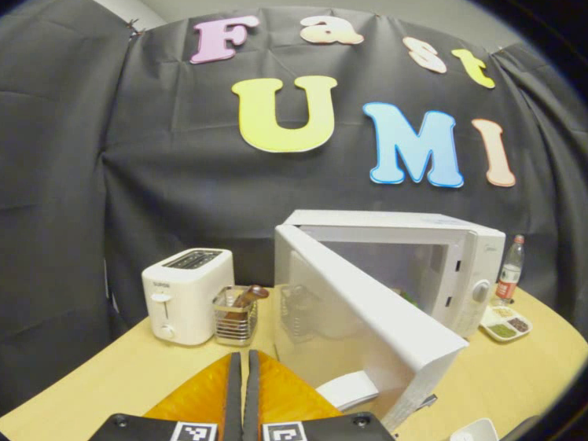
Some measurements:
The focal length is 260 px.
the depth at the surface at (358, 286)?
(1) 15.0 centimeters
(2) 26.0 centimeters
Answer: (1)
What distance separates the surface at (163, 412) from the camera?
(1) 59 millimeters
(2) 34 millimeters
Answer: (1)
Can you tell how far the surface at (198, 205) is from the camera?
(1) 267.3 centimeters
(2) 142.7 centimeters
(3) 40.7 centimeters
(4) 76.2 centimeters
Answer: (4)
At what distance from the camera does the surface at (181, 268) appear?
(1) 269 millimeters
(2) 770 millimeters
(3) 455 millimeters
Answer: (3)
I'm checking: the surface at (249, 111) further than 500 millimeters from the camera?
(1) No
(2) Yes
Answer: (2)
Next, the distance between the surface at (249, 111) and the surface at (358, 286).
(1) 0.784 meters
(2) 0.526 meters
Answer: (1)
